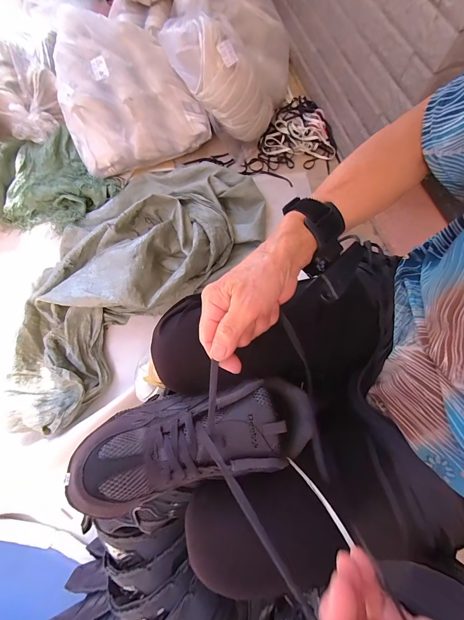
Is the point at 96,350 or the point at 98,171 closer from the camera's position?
the point at 96,350

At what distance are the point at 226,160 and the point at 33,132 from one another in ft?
2.181

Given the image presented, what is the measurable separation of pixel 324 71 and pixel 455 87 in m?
0.831

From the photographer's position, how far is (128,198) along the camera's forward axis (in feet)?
2.844

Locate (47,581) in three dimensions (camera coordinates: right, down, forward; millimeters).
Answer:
(-388, 571, 615)

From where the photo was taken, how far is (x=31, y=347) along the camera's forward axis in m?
0.724

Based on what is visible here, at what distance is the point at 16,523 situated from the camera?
0.666 m

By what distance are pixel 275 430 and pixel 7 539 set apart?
77.0cm

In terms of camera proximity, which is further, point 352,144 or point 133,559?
point 352,144

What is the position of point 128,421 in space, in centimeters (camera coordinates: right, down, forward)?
(-11.1, 11.9, 30.3)

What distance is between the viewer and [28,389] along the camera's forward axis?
2.278ft

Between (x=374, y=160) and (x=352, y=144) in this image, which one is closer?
(x=374, y=160)

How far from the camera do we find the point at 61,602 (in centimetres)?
59.5

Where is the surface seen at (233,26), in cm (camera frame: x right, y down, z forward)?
(0.5, -85.4, 79.5)

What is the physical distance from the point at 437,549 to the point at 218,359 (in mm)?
288

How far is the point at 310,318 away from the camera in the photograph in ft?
1.215

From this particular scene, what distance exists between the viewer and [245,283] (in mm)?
226

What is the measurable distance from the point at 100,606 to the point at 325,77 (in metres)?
1.392

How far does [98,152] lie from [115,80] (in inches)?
7.95

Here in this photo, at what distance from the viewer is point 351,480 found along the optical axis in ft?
0.990

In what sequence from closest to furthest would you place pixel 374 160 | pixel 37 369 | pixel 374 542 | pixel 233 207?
pixel 374 160 → pixel 374 542 → pixel 37 369 → pixel 233 207

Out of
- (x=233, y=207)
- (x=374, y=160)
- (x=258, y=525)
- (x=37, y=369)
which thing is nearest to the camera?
(x=258, y=525)

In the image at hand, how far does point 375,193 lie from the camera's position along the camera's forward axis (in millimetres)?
259
